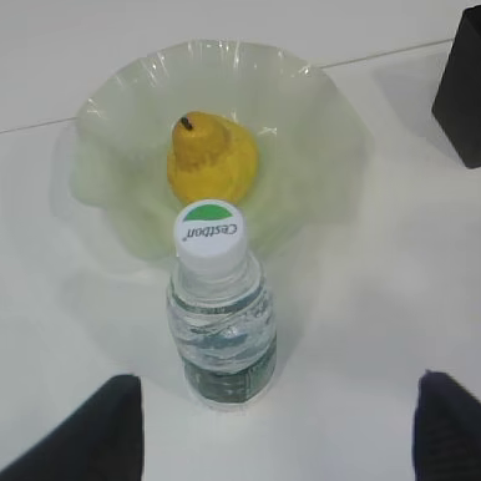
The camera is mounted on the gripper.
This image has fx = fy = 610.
Tell me how far the end effector's fingertips are from the lumpy yellow pear @ column 211, row 162.
0.329m

